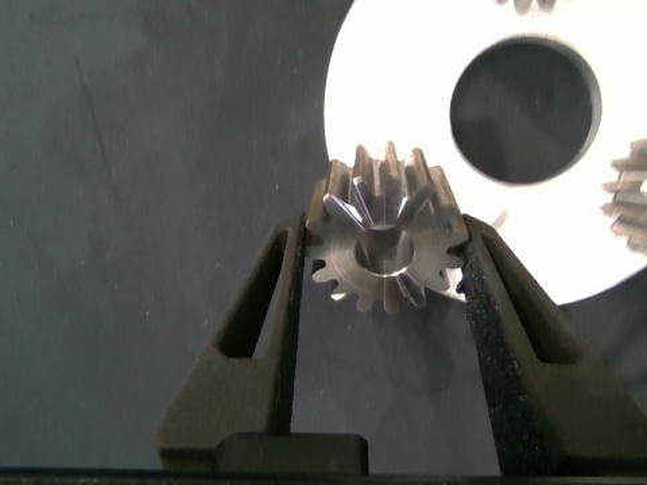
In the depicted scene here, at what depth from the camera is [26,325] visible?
0.650 feet

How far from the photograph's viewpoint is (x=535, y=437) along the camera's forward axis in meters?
0.068

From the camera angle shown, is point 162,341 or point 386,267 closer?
point 386,267

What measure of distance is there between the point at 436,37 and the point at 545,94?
0.143ft

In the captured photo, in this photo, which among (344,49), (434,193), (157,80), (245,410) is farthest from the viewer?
(157,80)

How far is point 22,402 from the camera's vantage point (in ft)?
0.674

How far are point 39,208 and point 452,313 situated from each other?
0.175 meters

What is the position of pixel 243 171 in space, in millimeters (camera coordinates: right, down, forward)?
(-31, -27, 171)

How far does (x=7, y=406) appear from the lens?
0.207 m

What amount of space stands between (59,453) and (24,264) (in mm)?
90

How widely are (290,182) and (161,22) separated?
7.7 cm

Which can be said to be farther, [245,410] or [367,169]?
[367,169]

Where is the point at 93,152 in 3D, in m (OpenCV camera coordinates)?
(-0.092, -0.036, 0.179)

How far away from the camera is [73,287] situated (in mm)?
191

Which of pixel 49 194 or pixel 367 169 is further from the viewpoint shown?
pixel 49 194

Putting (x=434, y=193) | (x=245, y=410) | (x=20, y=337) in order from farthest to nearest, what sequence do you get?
(x=20, y=337) > (x=434, y=193) > (x=245, y=410)

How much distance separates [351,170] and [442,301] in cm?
7.4

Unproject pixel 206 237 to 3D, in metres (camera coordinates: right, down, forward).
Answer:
(-0.047, -0.002, 0.178)

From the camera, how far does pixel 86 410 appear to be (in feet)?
0.658

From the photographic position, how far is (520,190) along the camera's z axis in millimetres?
149

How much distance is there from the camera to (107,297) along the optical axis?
0.189 meters

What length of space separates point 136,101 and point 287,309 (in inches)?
4.97

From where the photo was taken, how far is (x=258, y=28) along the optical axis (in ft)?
0.528
